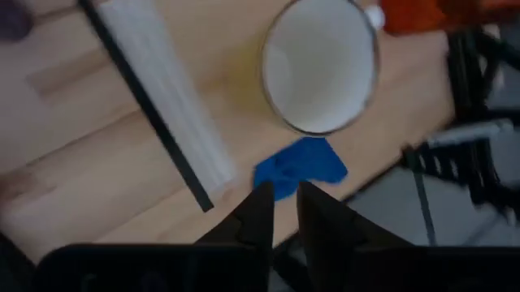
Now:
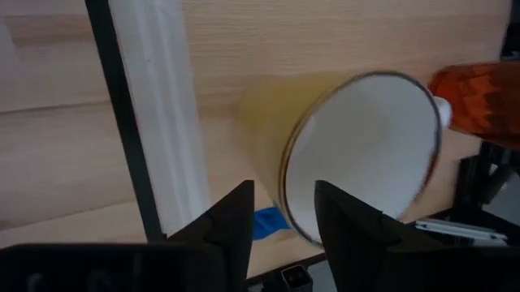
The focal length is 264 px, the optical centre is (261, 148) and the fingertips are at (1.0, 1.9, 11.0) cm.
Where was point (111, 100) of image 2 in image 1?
[141, 107]
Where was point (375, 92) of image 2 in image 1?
[309, 14]
